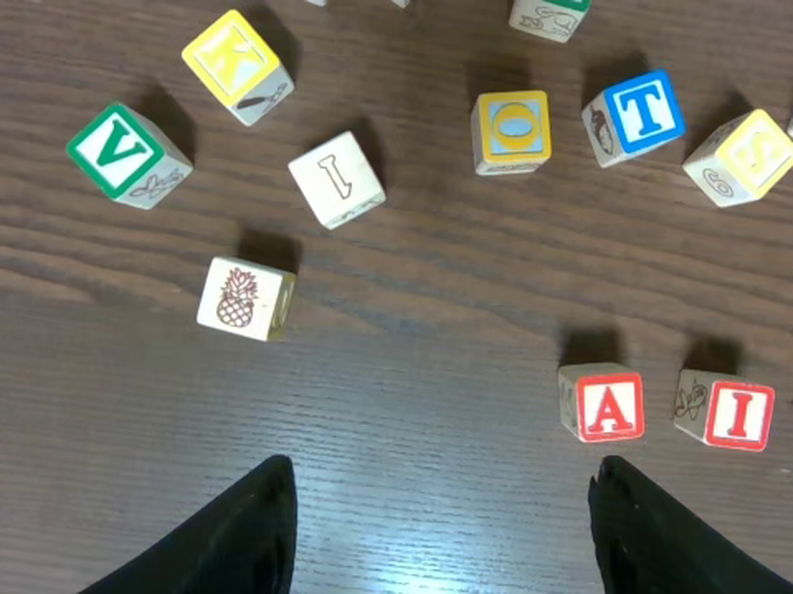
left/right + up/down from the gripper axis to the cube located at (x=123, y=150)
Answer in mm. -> Left: 130 mm, up: 30 mm.
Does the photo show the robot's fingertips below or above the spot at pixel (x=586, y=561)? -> Above.
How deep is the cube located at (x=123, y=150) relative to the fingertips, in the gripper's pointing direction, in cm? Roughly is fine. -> Around 15 cm.
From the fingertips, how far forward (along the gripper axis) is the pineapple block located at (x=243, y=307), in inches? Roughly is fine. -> Around 5 in.
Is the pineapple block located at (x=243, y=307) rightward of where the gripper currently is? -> No.
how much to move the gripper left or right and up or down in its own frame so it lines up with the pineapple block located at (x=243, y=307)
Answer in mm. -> Left: 82 mm, down: 31 mm.
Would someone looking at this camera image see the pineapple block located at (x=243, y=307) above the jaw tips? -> Yes.
